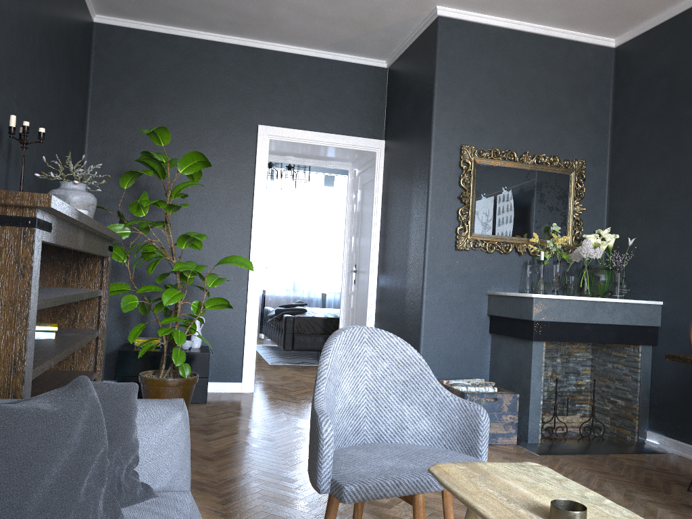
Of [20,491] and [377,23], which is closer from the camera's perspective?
[20,491]

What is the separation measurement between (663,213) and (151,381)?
359cm

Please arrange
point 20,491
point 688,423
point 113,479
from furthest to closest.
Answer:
point 688,423
point 113,479
point 20,491

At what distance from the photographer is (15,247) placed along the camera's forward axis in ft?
5.77

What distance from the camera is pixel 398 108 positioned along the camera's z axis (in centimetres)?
509

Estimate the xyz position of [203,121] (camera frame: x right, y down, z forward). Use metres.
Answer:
(-1.20, -1.24, 5.02)

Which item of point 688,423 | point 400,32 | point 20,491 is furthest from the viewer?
point 400,32

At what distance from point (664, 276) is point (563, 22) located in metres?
2.00

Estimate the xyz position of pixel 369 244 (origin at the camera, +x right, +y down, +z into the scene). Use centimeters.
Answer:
(23, -23, 574)

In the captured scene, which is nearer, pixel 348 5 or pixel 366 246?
pixel 348 5

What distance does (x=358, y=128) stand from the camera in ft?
17.6

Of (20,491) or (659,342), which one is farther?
(659,342)

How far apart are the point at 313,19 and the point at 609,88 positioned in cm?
238

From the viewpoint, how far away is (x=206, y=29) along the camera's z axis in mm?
4960

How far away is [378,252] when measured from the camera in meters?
5.36

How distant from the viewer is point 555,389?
451 centimetres

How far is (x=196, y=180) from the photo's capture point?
4194 mm

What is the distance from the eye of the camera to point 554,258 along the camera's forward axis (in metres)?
4.57

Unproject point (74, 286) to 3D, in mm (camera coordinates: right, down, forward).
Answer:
(-1571, 103, 3470)

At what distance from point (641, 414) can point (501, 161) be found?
2017 mm

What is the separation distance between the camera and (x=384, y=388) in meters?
2.15

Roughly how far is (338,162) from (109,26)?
247 cm

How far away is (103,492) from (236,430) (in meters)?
2.63
